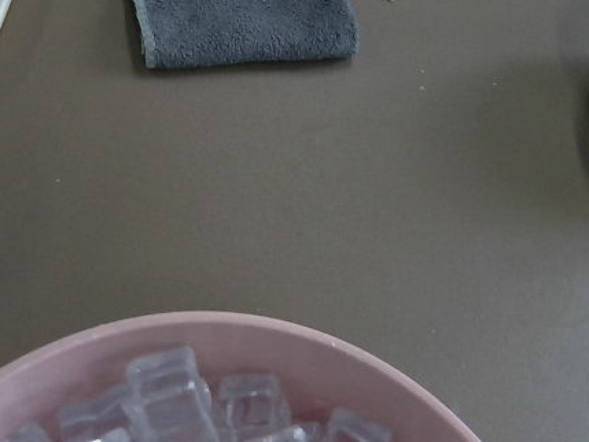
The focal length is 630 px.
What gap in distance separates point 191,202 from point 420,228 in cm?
11.8

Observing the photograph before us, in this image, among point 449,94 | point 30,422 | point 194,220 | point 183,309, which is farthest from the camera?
point 449,94

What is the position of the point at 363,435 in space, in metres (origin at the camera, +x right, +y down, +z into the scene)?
(0.022, 0.070, 0.206)

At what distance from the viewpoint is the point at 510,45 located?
1.327 feet

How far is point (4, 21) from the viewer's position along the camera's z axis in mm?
333

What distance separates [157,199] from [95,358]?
13.5 cm

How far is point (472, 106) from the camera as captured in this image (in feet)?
1.234

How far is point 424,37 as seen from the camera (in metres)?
0.393

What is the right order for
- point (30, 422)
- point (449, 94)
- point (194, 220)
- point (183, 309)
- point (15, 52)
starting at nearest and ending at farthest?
point (30, 422)
point (183, 309)
point (194, 220)
point (15, 52)
point (449, 94)

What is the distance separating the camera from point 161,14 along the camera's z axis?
1.124 ft

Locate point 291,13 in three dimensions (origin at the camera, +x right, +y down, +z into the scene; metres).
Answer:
(-0.002, -0.118, 0.364)

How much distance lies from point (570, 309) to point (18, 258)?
0.881 feet

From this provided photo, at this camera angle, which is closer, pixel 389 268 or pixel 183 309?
pixel 183 309

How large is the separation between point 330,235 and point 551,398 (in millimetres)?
128

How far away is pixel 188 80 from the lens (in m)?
0.342

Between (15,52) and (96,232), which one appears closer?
(96,232)

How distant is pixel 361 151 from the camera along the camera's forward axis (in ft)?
1.132

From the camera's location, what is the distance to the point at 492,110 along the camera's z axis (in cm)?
37.8

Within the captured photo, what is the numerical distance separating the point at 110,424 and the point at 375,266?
163mm

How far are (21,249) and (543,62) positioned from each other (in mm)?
321

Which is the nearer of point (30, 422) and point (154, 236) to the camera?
point (30, 422)

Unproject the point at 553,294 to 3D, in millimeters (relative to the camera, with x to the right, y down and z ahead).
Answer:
(130, 37, 331)

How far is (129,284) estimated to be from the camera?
28.4 cm
